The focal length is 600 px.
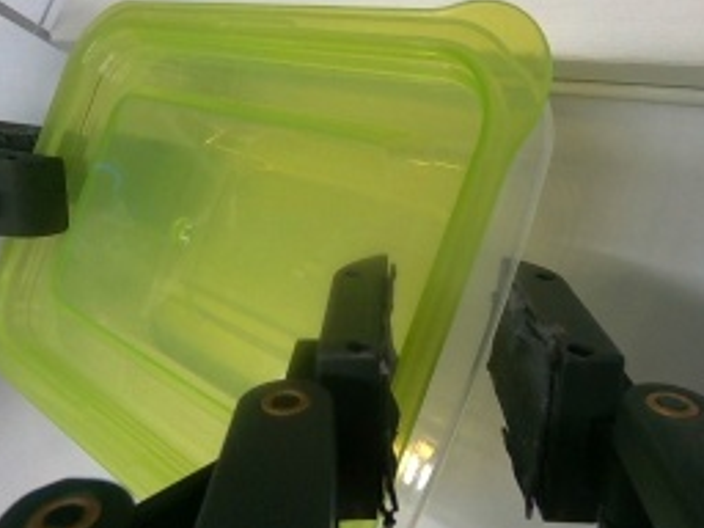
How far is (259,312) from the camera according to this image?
17.0 cm

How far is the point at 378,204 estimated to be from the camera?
0.485 ft

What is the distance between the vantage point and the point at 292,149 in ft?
0.560

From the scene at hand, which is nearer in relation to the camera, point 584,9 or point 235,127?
point 584,9

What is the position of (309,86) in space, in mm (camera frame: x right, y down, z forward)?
(-11, -47, 161)

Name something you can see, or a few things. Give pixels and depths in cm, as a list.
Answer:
- box (257, 229): 17.5 cm

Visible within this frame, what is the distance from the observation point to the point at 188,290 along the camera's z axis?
0.183m

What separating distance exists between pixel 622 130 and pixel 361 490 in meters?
0.109

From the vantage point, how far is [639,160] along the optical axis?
0.137 m

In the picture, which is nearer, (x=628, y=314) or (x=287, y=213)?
(x=628, y=314)

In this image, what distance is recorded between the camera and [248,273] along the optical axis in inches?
6.85

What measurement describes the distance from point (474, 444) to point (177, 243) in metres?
0.106

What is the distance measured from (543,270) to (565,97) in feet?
0.245

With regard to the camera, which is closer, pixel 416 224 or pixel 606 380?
pixel 606 380

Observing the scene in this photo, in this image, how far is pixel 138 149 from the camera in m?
0.186

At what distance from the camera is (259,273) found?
0.172 meters

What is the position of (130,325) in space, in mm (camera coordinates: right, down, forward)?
(-67, 19, 186)

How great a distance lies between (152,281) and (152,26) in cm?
7.4
